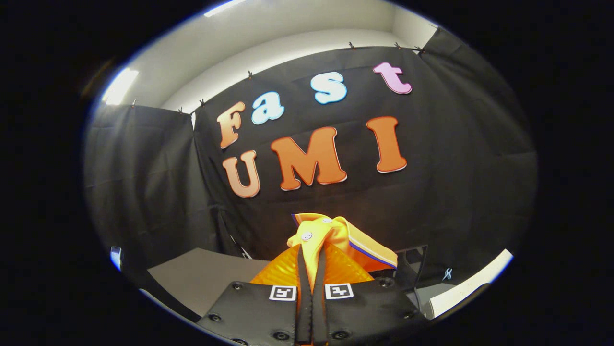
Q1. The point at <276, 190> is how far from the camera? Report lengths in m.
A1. Somewhere near 0.918 metres.

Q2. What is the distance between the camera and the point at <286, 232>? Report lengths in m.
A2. Maybe 0.955 metres.

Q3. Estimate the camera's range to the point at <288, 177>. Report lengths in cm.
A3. Maybe 87.2 centimetres.

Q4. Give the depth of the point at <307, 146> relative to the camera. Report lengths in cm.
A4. Somewhere near 82.0 centimetres.

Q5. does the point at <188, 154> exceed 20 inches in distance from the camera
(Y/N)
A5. Y

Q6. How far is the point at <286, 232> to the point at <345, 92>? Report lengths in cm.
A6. Just about 102.6 centimetres.

